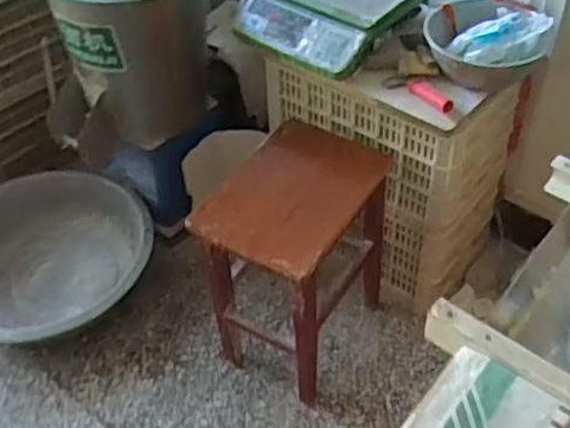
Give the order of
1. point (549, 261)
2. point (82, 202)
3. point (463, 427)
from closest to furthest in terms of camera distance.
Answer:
1. point (463, 427)
2. point (549, 261)
3. point (82, 202)

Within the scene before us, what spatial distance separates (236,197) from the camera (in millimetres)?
1319

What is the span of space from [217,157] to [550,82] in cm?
84.3

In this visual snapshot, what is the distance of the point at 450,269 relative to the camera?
173.2cm

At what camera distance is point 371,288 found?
1.70 metres

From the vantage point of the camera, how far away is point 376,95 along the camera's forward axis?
1.33 metres

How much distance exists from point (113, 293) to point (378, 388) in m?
0.70

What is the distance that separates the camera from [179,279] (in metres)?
1.77

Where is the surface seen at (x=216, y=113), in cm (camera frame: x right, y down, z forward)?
(-17.8, -26.3, 182.0)

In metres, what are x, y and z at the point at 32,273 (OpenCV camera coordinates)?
(-0.671, 0.157, 1.903)

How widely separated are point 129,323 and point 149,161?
15.90 inches

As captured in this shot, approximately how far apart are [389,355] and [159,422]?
1.819 feet

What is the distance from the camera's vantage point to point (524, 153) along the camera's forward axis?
1.67m

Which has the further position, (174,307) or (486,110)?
(174,307)

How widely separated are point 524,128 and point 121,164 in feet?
3.25

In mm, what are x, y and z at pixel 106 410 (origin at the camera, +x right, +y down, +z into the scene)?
(-395, 435, 1585)

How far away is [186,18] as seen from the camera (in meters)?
1.61

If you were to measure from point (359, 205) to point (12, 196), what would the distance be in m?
1.02

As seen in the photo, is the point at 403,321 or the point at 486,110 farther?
the point at 403,321

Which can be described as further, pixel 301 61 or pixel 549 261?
pixel 301 61

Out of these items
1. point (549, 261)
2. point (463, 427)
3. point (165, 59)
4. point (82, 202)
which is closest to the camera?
point (463, 427)

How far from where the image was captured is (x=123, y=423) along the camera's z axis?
1565 millimetres

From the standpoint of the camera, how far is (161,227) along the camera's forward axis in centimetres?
183.5
